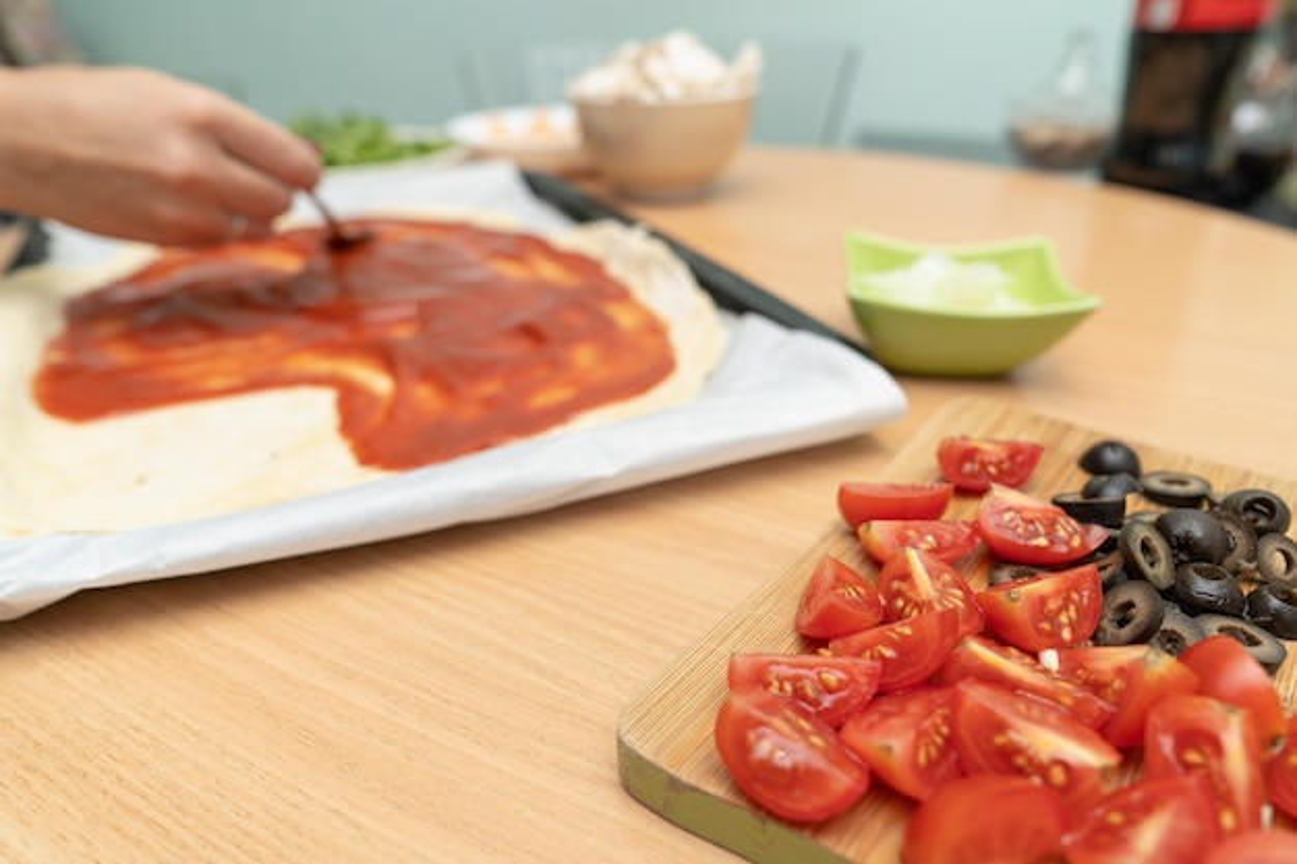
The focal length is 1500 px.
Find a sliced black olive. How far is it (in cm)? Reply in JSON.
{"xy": [1248, 637], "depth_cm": 39.5}
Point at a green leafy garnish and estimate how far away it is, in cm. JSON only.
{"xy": [361, 139], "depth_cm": 94.5}
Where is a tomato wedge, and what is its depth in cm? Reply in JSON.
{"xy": [1030, 740], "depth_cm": 35.0}
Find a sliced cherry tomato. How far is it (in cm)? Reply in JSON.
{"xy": [1024, 678], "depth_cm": 37.1}
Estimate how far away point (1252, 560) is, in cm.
42.8
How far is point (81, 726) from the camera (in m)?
0.401
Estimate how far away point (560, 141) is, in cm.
95.1
